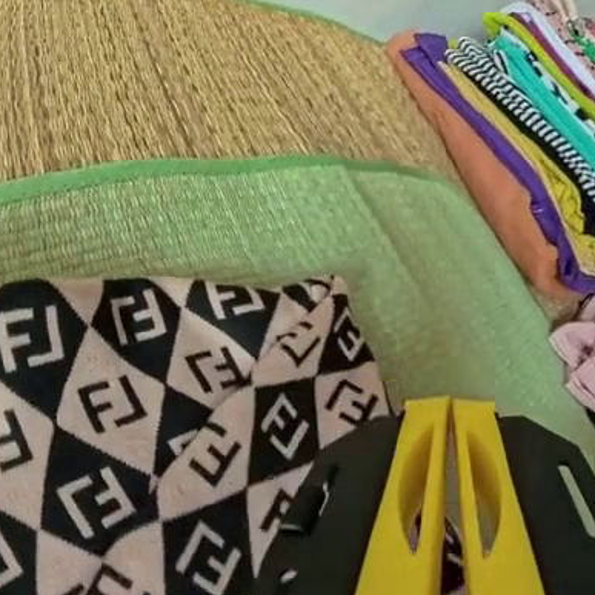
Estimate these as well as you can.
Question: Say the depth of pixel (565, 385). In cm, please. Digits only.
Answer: 37.5

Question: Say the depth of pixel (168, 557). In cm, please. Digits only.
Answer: 14.9

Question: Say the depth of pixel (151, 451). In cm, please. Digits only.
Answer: 17.6

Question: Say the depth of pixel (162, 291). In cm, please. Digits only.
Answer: 21.5

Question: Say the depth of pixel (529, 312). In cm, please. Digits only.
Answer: 41.0

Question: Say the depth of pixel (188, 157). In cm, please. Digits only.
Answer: 29.1

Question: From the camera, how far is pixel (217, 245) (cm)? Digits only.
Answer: 26.1

